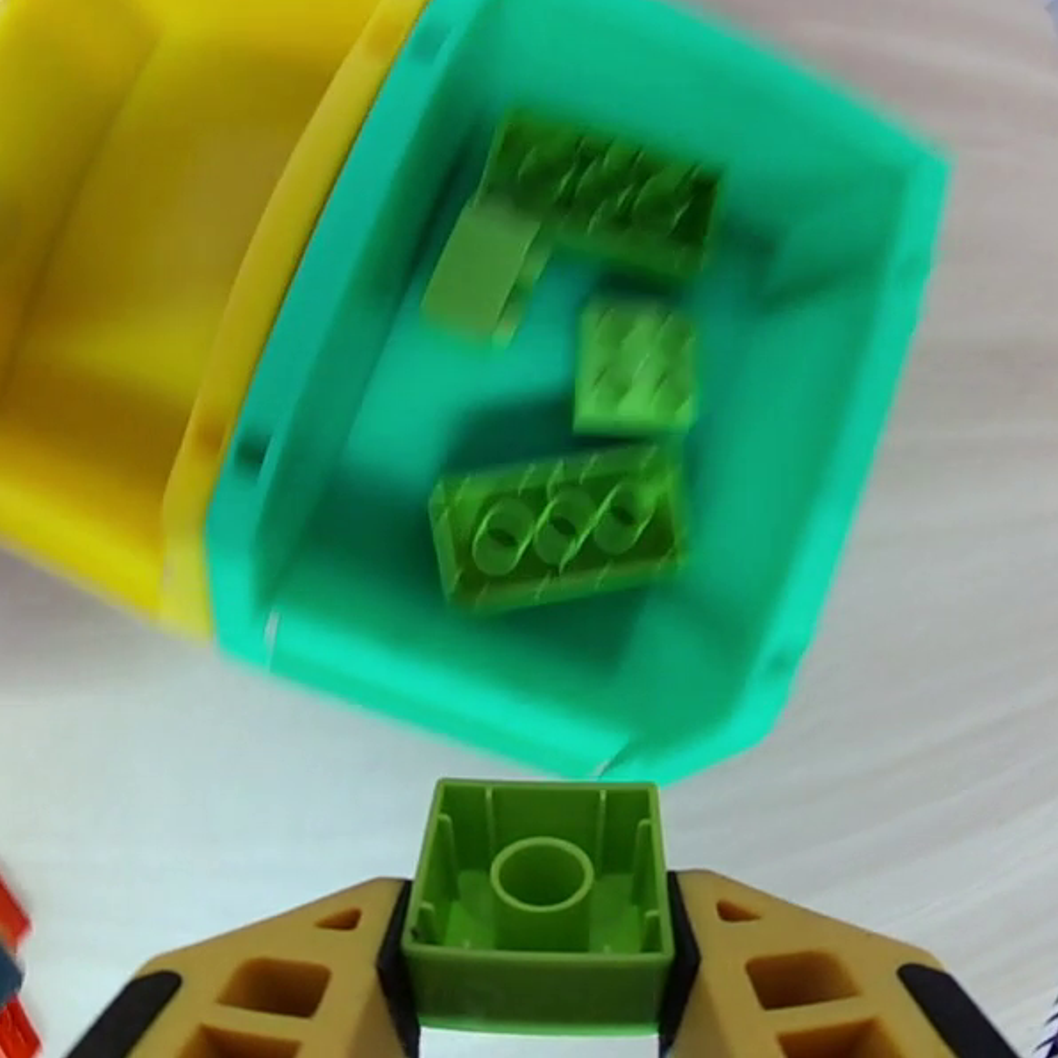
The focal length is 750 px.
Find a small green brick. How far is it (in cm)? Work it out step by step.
Location: (639, 341)
Edge pixels: (634, 433), (640, 300)
Size in the image = sqrt((640 - 634)**2 + (433 - 300)**2) = 133 px
Actual size ~ 3.6 cm
Distance from the camera = focal length * actual size / size in the image = 750 * 3.6 / 133 = 20.3 cm
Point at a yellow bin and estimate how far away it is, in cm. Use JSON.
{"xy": [132, 146], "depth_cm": 18.9}
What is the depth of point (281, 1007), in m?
0.069
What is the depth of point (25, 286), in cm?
18.3
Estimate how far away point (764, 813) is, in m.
0.234
